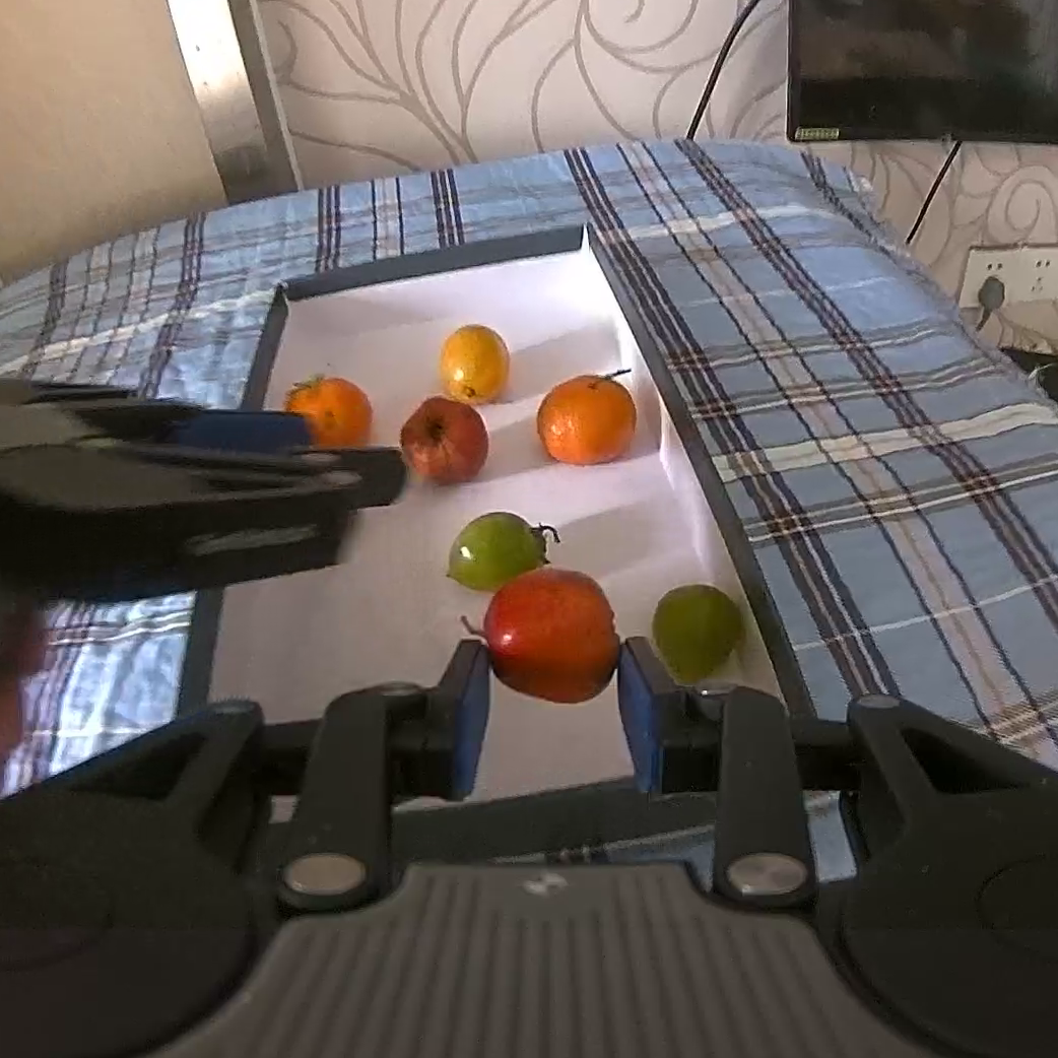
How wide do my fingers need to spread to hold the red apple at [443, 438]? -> 3.3 centimetres
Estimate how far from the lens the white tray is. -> 26.0 centimetres
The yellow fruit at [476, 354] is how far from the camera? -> 32.5 centimetres
